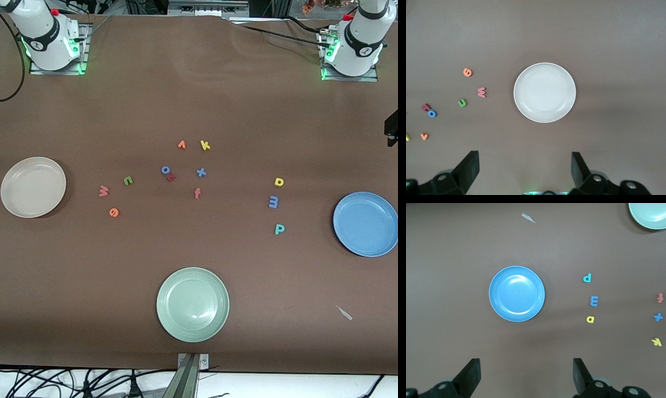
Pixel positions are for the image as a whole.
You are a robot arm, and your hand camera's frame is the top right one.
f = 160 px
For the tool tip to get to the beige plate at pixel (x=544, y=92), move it 3.8 centimeters to the right, 3.7 centimeters up and 36.4 centimeters forward.
